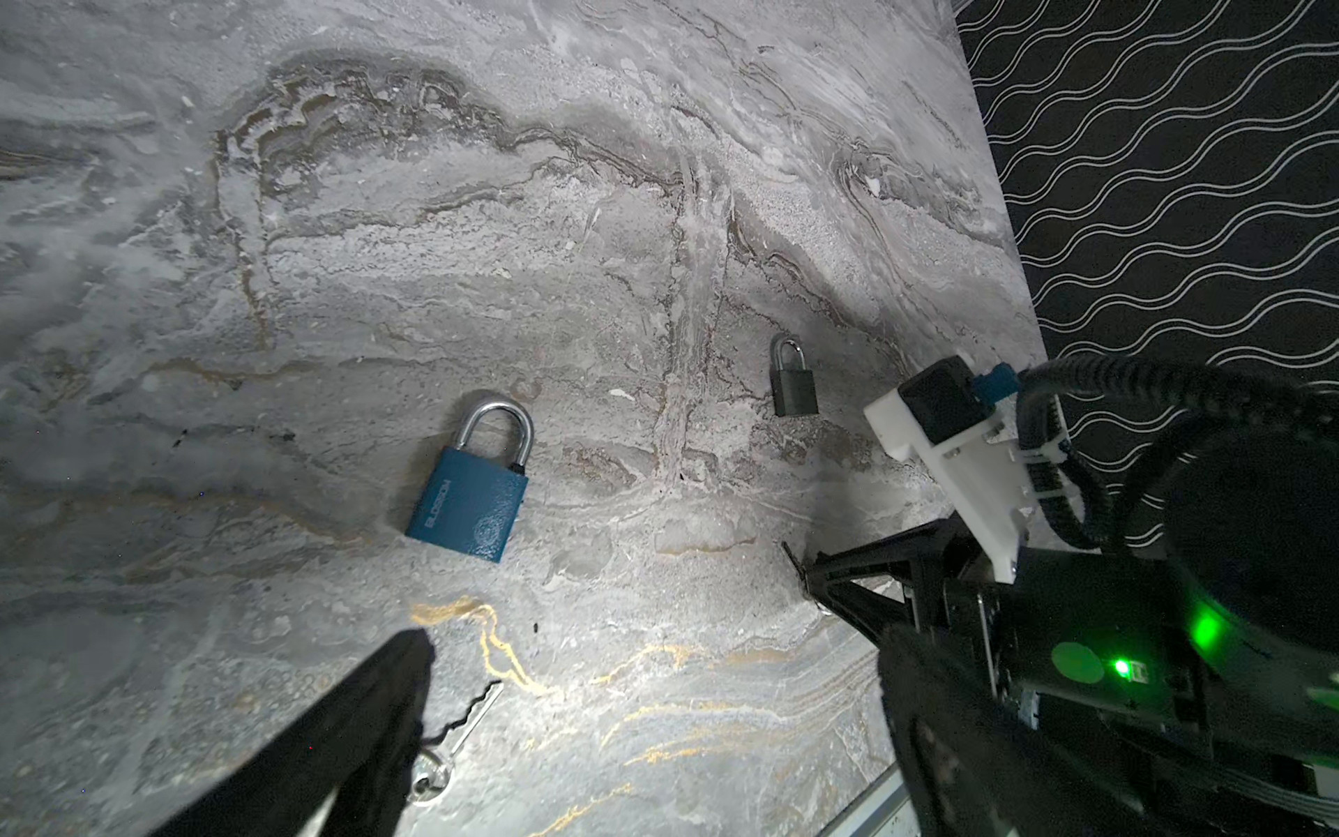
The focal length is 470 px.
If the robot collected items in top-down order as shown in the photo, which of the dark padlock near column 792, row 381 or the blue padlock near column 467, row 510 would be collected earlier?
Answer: The dark padlock.
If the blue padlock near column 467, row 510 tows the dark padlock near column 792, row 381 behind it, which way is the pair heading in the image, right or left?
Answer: Left.
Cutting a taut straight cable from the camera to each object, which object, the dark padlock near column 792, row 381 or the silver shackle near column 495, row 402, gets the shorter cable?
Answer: The silver shackle.
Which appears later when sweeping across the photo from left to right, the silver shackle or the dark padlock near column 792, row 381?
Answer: The dark padlock.
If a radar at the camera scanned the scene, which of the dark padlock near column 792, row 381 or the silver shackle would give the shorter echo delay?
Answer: The silver shackle.
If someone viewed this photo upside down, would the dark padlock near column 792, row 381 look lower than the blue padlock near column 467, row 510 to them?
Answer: Yes.
